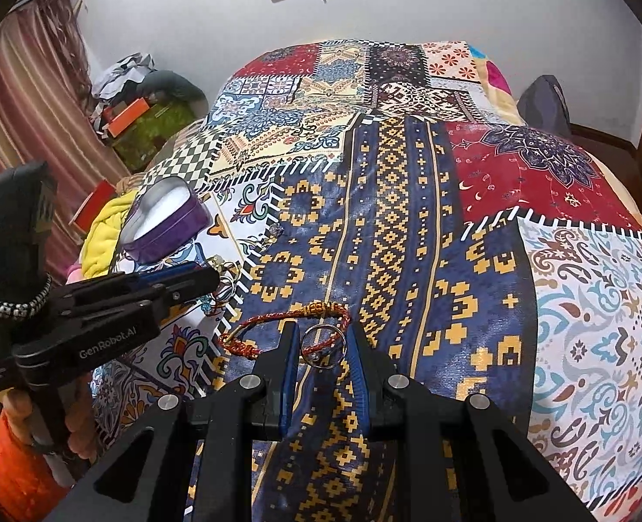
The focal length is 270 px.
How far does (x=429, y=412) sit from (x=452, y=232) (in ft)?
0.38

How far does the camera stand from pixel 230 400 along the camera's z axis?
68mm

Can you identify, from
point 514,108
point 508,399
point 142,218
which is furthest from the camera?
point 514,108

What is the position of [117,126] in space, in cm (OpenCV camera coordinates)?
(-118.7, -79.7, 108.2)

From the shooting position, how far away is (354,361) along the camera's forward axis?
9.2 centimetres

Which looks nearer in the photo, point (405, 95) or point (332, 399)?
point (332, 399)

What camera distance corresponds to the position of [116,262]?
255mm

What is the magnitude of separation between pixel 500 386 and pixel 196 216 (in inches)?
10.26

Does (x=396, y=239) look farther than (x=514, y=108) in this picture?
No

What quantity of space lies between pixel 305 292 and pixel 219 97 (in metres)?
0.65

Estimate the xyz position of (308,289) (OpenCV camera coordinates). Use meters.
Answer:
(-0.008, 0.018, 0.176)

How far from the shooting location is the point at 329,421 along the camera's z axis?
11.5 cm

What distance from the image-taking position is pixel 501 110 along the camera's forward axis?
0.40 m

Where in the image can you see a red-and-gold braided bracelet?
(284, 316)

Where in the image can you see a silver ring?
[323,347]

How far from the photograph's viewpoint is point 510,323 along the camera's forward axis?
84 millimetres

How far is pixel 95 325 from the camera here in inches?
3.28

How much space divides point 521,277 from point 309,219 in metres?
0.16

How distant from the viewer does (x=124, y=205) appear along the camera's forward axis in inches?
19.15
